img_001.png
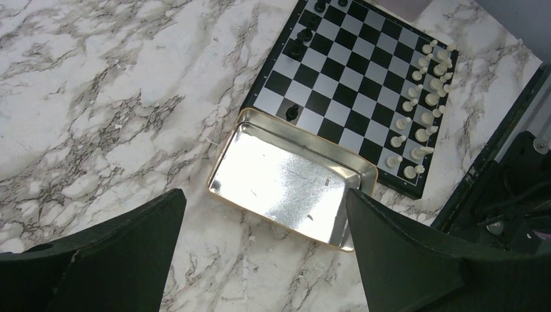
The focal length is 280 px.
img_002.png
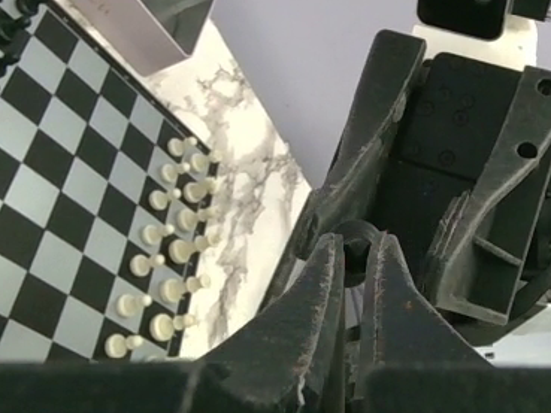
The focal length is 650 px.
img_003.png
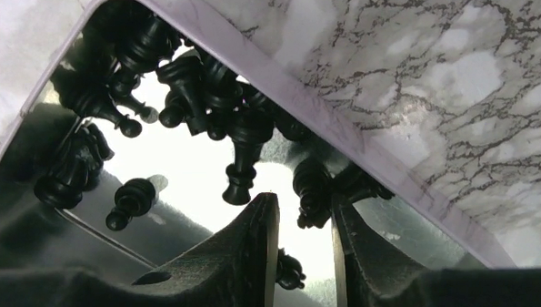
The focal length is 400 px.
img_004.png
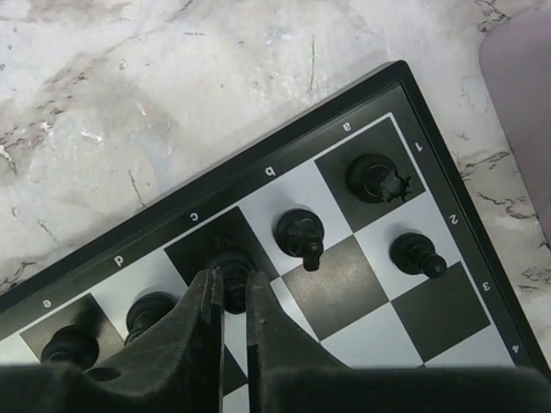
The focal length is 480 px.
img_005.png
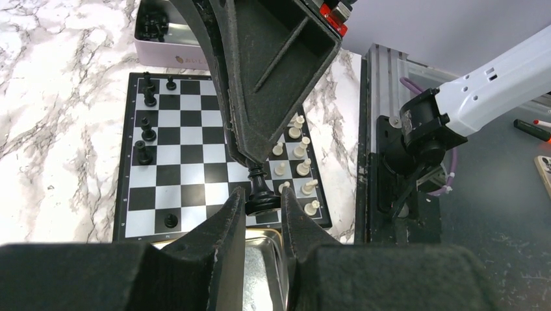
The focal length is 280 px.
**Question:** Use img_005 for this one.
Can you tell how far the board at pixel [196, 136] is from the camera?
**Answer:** About 42.2 cm

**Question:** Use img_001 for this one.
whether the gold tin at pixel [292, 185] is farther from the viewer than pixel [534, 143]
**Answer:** No

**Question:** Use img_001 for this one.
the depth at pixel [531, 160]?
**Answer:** About 41.9 cm

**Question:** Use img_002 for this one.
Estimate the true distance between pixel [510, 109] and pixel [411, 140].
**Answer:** About 4.3 cm

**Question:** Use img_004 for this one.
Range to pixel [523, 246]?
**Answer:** About 20.9 cm

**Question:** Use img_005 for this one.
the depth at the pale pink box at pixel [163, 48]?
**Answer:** About 45.8 cm

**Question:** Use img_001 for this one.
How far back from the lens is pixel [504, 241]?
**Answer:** About 41.3 cm

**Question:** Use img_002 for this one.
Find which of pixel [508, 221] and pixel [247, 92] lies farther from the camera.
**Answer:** Pixel [247, 92]

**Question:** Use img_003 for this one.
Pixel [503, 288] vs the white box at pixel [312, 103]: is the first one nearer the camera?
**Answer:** Yes

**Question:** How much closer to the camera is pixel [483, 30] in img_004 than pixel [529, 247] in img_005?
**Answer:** 29.3 cm

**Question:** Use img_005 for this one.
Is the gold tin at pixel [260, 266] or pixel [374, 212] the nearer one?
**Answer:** The gold tin at pixel [260, 266]

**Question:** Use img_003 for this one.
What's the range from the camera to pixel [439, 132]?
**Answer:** About 16.2 cm

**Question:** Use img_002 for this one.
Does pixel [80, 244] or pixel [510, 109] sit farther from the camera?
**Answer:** Pixel [80, 244]

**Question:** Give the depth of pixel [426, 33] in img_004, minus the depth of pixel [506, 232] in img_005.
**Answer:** -29.8 cm

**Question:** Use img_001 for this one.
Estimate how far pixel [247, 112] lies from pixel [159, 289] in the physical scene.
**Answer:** About 25.9 cm

